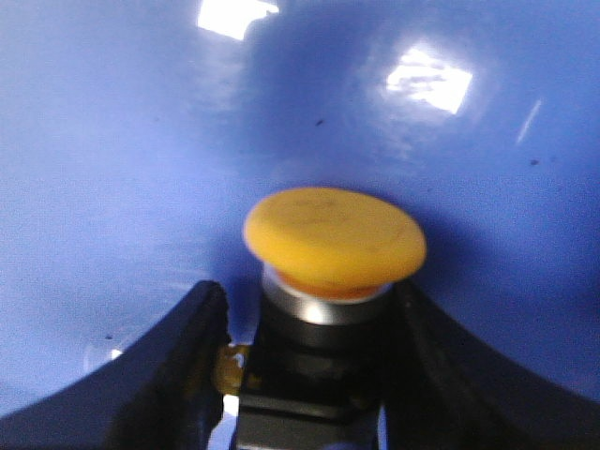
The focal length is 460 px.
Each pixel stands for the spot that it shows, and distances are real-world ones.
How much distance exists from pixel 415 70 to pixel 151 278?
8.4 centimetres

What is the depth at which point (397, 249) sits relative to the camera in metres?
0.098

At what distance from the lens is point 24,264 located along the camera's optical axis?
0.125 meters

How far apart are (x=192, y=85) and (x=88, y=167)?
0.034 meters

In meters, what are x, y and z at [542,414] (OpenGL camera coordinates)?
(0.034, -0.029, -0.065)

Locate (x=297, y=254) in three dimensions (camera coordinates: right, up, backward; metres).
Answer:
(-0.001, -0.010, -0.094)

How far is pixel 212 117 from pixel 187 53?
0.015m

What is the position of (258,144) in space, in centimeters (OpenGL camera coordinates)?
(-1.0, 1.4, -10.9)

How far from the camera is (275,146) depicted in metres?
0.109

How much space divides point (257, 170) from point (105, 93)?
4.0cm

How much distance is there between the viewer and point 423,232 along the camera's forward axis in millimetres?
112

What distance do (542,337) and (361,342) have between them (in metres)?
0.051

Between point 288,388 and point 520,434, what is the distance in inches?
2.02

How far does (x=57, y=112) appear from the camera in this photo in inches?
4.38

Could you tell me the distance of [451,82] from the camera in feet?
0.331

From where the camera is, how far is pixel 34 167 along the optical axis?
116 mm

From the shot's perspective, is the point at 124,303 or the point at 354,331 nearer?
the point at 354,331

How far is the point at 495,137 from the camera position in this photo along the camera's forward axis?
0.342 feet

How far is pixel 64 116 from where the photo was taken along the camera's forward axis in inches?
4.39

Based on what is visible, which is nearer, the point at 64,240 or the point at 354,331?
the point at 354,331
